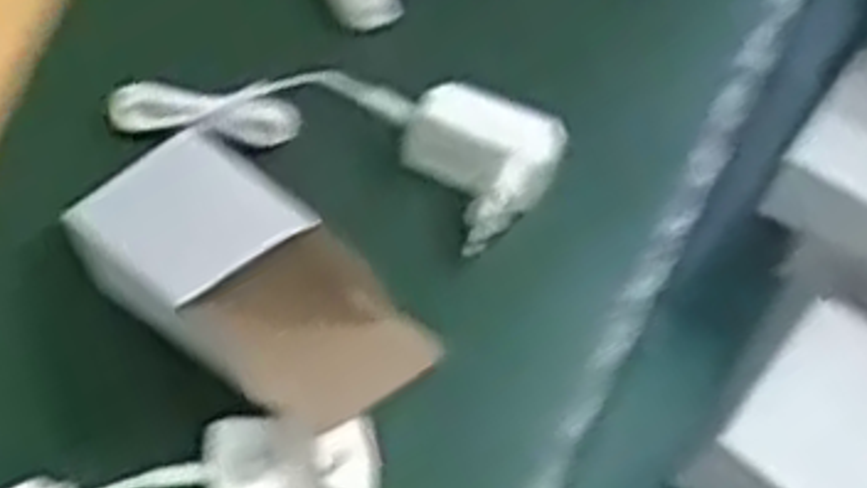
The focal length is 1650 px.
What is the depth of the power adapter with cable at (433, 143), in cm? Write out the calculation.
Edge pixels: (124, 84), (517, 220)
Physical span ≈ 17.8 cm
Span in pixels = √((517 - 124)² + (220 - 84)²) = 416 px
Depth = focal length · physical span / span in pixels = 1650 · 17.8 / 416 = 70.6 cm
